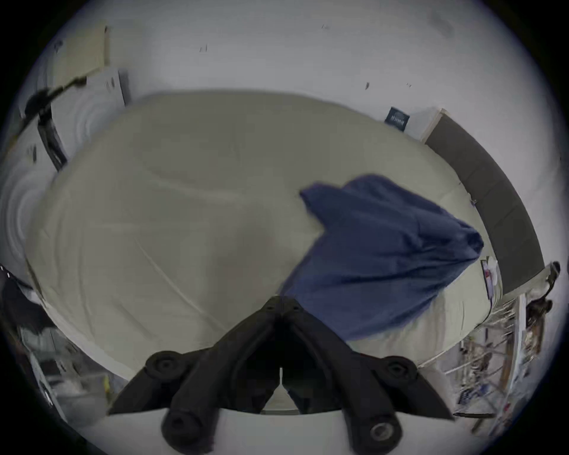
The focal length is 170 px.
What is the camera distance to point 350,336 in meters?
0.18

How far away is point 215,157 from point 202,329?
305 mm

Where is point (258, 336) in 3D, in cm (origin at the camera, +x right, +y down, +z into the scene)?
(-1.3, 5.2, 6.9)

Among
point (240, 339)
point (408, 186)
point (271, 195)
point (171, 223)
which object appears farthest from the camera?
point (408, 186)

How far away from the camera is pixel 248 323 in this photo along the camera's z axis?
0.08 m

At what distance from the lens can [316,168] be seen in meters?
0.34

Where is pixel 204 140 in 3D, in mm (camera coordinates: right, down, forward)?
(-189, -206, 333)

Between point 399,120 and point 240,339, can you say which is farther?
point 399,120

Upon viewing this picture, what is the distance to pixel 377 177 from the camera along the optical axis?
35.0 centimetres

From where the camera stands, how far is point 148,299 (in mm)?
156

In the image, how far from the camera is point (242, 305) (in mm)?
183

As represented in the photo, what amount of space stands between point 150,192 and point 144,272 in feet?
0.48

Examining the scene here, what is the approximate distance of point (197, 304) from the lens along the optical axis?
17.1 cm

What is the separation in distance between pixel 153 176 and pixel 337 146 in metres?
0.46

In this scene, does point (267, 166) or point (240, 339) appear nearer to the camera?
point (240, 339)

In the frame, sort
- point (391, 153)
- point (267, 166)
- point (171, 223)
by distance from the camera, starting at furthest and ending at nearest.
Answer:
point (391, 153)
point (267, 166)
point (171, 223)

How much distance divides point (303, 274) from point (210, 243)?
133 millimetres

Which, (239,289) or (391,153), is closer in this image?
(239,289)

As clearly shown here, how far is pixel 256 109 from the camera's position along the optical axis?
483 millimetres

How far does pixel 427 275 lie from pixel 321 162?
335 mm

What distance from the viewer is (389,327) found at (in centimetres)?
19.5

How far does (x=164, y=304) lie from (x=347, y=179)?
399 mm

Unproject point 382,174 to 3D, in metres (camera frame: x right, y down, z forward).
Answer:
(0.268, -0.147, 0.397)
